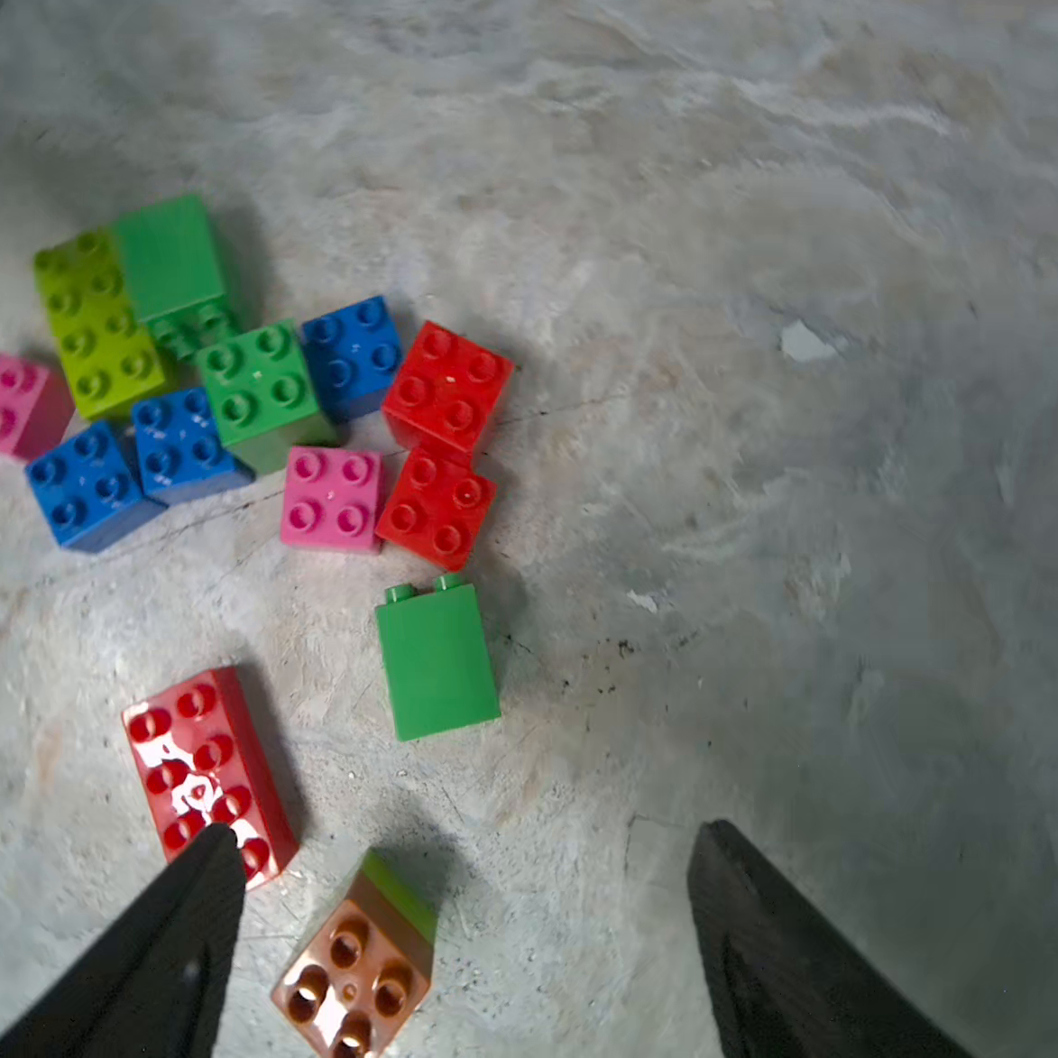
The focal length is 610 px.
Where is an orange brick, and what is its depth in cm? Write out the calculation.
Pixel: (354, 973)
Endpoints: (314, 932), (417, 1007)
Size in the image = √((417 − 314)² + (1007 − 932)²) = 127 px
Actual size ≈ 3.2 cm
Depth = focal length × actual size / size in the image = 610 × 3.2 / 127 = 15.4 cm
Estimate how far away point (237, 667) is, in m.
0.217
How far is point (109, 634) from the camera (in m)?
0.218
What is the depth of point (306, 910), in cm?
20.3
